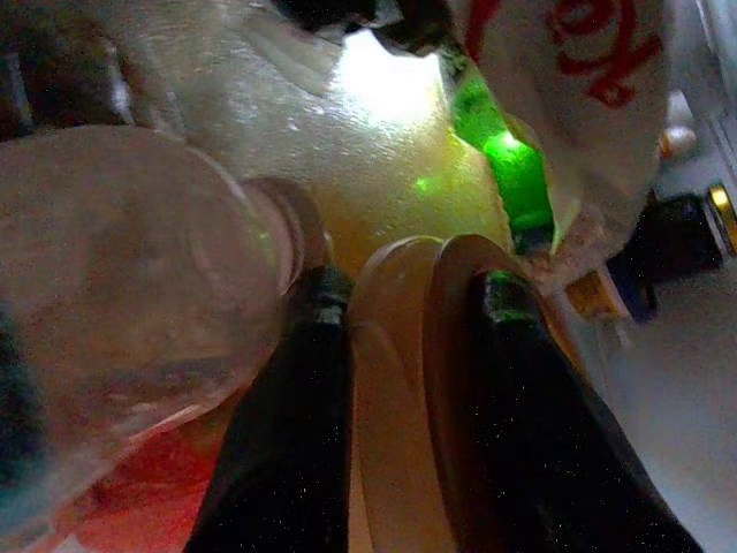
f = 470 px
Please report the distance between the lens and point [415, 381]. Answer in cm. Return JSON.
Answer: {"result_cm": 7.2}
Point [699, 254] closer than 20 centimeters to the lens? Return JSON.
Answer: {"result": false}
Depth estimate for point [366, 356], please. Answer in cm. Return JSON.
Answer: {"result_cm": 7.9}
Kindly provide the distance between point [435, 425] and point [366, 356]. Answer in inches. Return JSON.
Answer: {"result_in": 0.7}
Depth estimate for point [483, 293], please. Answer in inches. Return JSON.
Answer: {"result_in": 3.3}
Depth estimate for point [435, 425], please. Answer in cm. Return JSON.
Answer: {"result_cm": 6.9}
